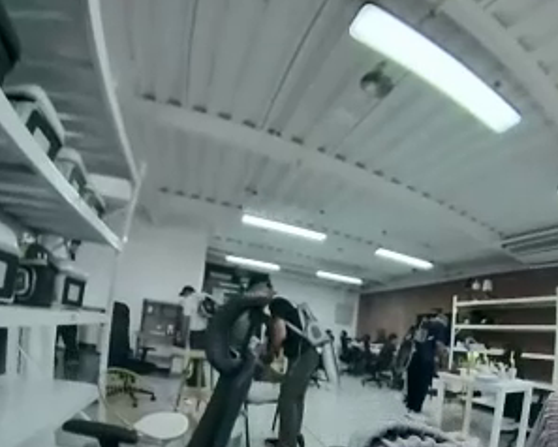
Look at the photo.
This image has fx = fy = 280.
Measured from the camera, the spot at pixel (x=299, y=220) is 4.87 metres away.
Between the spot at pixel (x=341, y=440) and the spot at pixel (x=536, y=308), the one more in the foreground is the spot at pixel (x=341, y=440).
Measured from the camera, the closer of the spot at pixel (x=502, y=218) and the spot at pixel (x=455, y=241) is the spot at pixel (x=502, y=218).
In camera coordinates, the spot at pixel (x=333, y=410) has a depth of 3.09 metres.
